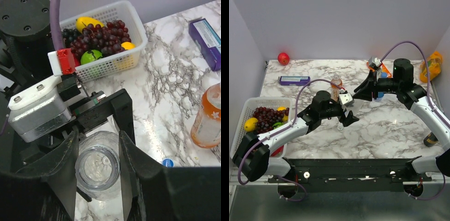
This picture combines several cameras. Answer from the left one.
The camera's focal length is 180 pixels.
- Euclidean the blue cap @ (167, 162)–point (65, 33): 509 mm
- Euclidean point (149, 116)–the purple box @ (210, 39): 290 mm
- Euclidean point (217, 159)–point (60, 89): 406 mm
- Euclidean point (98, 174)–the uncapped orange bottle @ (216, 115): 238 mm
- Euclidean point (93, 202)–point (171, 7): 728 mm
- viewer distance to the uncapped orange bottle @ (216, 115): 288 mm
